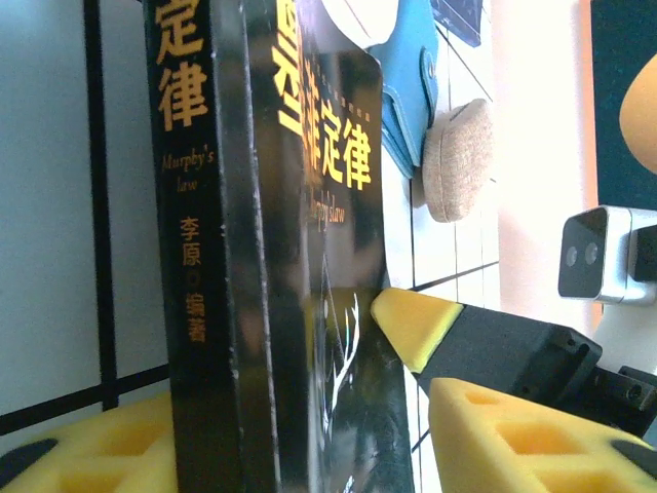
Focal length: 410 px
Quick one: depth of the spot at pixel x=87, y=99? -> The camera is 3.7 inches from the spot at pixel x=87, y=99.
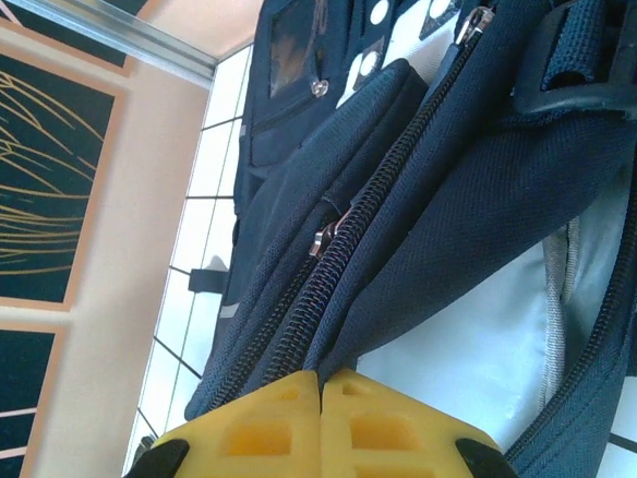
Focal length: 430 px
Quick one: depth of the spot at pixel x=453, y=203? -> The camera is 4.1 inches from the spot at pixel x=453, y=203.
